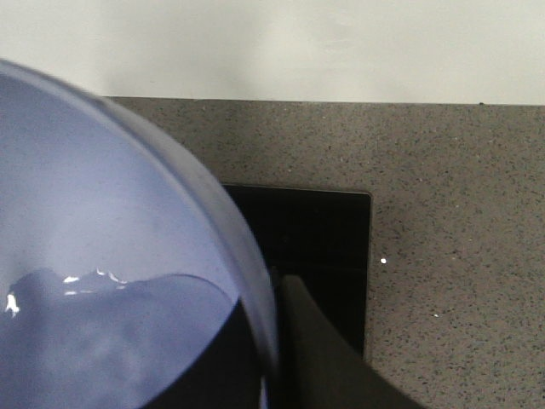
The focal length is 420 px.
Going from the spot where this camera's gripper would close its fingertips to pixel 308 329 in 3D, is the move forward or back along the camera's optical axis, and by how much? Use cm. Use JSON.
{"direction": "back", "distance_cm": 3.2}

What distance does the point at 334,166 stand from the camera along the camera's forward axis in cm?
41.3

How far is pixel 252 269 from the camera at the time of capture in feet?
0.342

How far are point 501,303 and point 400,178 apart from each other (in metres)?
0.135

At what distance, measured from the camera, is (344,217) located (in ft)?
1.268

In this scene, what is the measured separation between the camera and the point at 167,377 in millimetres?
144

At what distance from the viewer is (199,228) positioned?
0.129 metres

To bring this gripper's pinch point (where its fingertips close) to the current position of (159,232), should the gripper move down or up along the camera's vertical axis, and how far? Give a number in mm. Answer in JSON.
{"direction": "up", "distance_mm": 19}

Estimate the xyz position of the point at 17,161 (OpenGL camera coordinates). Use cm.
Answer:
(-8.8, 1.2, -14.3)

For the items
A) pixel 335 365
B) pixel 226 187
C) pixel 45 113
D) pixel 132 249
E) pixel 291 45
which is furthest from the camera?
pixel 226 187

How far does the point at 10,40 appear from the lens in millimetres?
395

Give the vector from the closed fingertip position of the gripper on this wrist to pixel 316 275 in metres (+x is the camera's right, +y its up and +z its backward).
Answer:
(0.035, -0.039, -0.250)

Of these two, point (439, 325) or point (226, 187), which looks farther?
point (226, 187)

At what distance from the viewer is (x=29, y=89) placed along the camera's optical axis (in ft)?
0.407

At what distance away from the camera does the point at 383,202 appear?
39.1 cm

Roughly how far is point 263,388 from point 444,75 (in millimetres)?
384

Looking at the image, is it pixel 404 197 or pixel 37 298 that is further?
pixel 404 197

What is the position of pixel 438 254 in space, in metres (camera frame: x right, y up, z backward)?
(0.141, -0.051, -0.364)

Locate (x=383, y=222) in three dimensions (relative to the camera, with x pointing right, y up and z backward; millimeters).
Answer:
(99, -25, -383)

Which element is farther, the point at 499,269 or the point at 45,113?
the point at 499,269

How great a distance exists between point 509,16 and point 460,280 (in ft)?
0.711

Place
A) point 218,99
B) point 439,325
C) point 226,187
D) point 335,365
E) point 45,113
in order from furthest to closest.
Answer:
point 218,99 > point 226,187 > point 439,325 > point 45,113 > point 335,365

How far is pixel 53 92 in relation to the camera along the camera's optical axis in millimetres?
114

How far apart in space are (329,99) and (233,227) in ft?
1.184

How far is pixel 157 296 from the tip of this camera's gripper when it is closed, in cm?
5.3

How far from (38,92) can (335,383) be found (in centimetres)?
11.5
